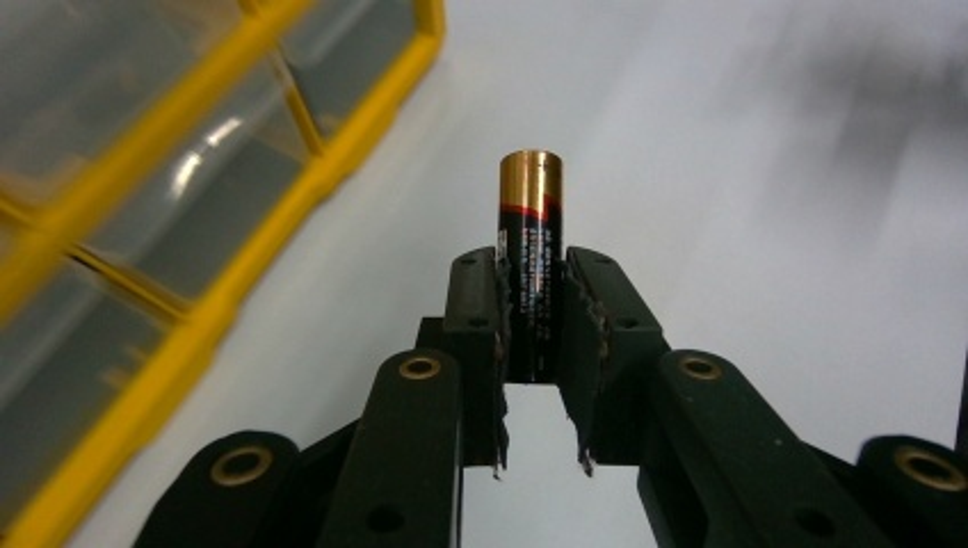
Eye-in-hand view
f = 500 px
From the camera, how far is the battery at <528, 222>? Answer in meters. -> Roughly 0.091 meters.
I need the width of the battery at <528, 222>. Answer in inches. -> Roughly 0.4 inches.
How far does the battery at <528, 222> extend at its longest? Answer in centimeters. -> Roughly 4.3 centimeters.
